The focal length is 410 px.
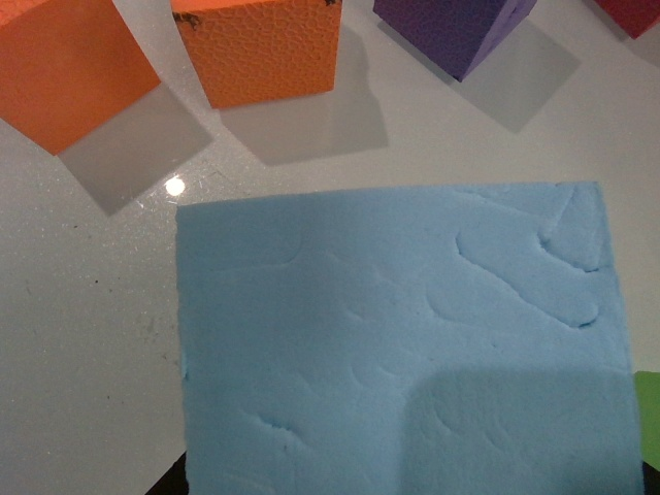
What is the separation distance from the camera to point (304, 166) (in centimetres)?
19.5

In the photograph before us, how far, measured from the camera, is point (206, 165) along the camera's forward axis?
193 millimetres

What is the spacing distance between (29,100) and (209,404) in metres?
0.161

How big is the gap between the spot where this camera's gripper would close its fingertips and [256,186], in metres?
0.113

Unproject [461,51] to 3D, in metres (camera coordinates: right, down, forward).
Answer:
(0.061, -0.094, 0.189)

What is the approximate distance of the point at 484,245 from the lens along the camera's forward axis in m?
0.060

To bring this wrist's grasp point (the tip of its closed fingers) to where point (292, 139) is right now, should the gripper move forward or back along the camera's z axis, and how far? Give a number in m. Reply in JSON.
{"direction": "forward", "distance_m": 0.096}

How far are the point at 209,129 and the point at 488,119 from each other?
137 millimetres

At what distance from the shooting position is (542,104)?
0.683ft

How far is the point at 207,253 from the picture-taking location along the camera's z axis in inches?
2.37

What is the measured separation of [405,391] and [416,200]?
1.08 inches

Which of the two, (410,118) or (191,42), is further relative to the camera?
(410,118)

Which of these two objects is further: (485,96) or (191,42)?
(485,96)

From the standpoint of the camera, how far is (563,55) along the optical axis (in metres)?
0.215

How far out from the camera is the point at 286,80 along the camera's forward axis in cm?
18.4

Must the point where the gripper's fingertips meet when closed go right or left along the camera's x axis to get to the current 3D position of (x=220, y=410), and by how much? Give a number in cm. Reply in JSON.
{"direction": "left", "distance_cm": 2.4}

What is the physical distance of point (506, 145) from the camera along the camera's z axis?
0.202m

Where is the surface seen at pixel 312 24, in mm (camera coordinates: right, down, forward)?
(-6, -86, 153)

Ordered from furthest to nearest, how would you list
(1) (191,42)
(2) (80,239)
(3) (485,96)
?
1. (3) (485,96)
2. (2) (80,239)
3. (1) (191,42)

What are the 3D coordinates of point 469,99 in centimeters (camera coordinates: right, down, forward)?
(7.1, -7.8, 20.7)

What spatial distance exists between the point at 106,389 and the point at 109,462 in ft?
0.094

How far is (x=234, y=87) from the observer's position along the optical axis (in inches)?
7.14

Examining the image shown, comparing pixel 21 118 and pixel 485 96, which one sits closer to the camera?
pixel 21 118

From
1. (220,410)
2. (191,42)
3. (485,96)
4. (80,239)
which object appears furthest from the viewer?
(485,96)

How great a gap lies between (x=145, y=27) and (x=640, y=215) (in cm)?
26.3

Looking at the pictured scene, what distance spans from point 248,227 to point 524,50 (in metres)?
0.218

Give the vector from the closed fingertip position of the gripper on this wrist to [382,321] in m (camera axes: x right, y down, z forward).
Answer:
(-0.002, -0.012, -0.044)
